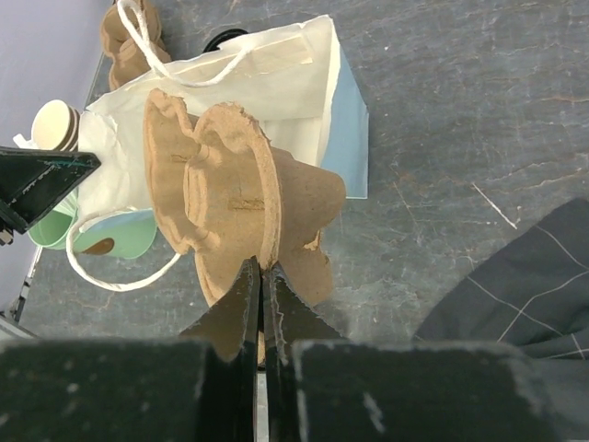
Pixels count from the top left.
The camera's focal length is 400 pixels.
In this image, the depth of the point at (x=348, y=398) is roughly 3.1 cm.
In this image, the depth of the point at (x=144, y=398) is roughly 3.0 cm.
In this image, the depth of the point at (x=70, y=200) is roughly 50.4 cm.
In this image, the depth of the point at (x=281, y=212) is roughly 12.9 cm.
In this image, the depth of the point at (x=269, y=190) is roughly 12.9 cm.
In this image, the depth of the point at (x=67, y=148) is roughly 59.9 cm.
